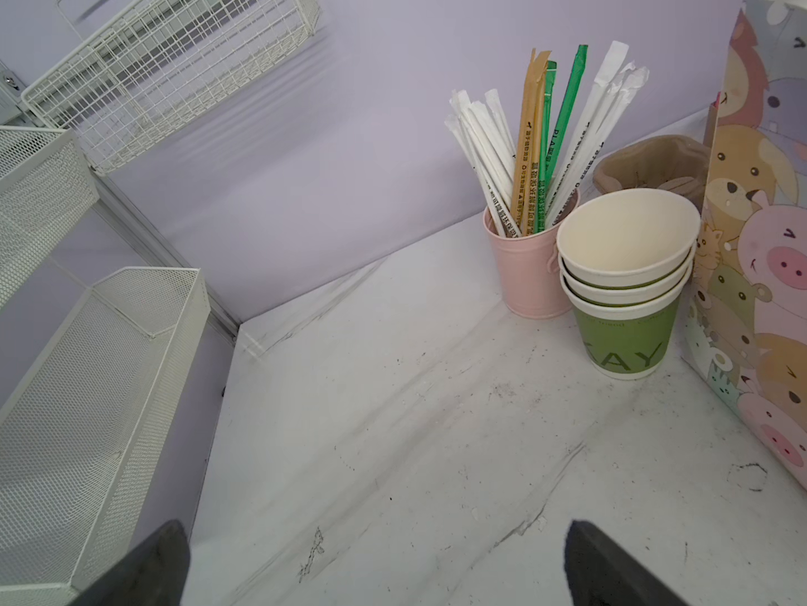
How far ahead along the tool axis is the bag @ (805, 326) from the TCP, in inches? 4.7 inches.
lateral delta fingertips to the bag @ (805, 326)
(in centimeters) 23.5 centimeters right.
